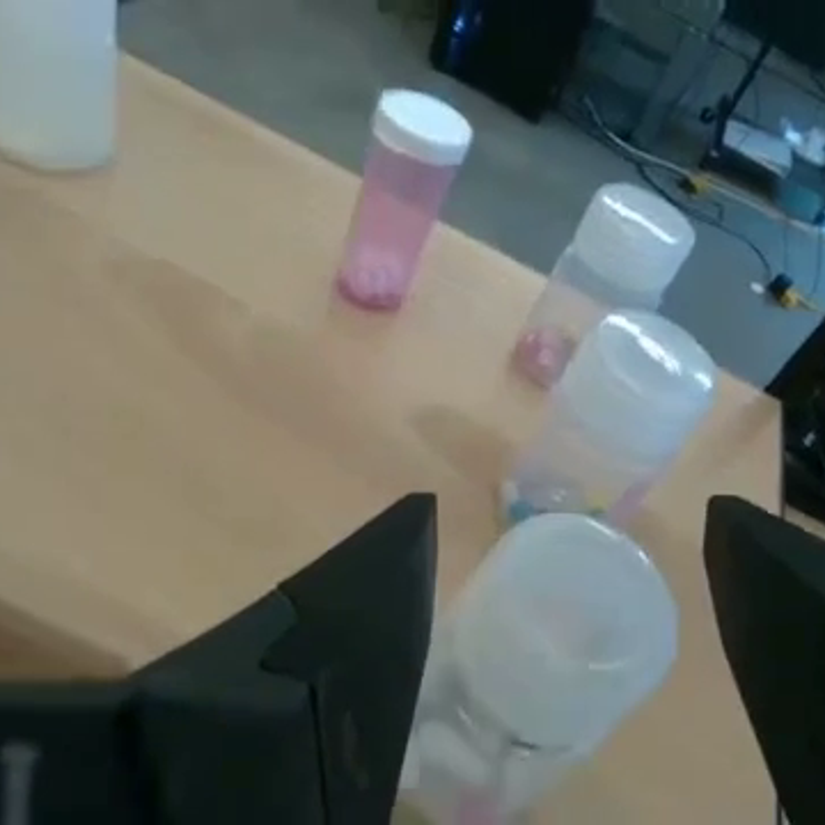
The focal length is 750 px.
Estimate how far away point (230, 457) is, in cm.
18.0
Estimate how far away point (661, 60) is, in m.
2.81
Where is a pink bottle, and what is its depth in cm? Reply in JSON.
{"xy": [399, 193], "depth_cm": 21.8}
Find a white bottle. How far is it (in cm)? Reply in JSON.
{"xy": [56, 81], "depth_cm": 21.1}
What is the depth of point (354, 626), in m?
0.07
